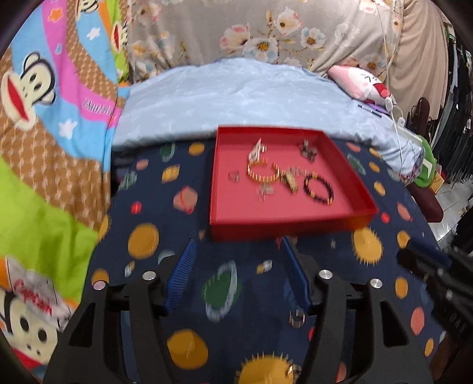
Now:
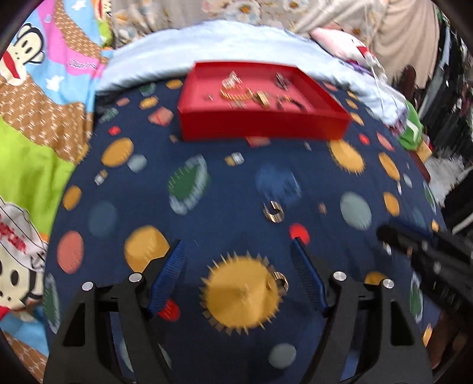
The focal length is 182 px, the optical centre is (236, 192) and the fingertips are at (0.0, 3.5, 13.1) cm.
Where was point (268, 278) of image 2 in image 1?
[287, 369]
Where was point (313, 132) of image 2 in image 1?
[339, 227]
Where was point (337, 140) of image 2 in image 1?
[361, 228]
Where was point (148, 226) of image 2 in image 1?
[187, 329]
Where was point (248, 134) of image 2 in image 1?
[276, 236]
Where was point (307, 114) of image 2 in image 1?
[337, 218]
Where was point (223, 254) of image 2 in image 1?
[254, 353]
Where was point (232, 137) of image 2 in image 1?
[260, 239]
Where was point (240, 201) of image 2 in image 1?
[268, 310]
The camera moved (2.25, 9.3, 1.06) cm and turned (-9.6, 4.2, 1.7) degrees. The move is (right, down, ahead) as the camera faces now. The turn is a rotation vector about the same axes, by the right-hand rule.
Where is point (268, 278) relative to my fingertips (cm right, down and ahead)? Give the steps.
Match in image 1: (287, 369)
Lens distortion: too large to triangulate
Estimated depth: about 14.3 cm
Right of the camera: about 2.7 cm
Down from the camera: about 7.5 cm
From the fingertips = (right, down, depth) - fingertips = (2.7, 7.5, 14.3) - (0.0, 3.5, 13.1) = (2.7, 4.0, 1.2) cm
Between the fingers? no
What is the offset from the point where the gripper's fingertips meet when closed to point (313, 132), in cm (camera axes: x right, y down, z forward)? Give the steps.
Match in image 1: (339, 227)
Lens distortion: too large to triangulate
Estimated depth: about 23.3 cm
Right of the camera: about 11.0 cm
Down from the camera: about -8.5 cm
From the fingertips = (right, down, depth) - fingertips = (11.0, -8.5, 23.3) - (0.0, 3.5, 13.1) = (11.0, -12.0, 10.2) cm
Between the fingers? no
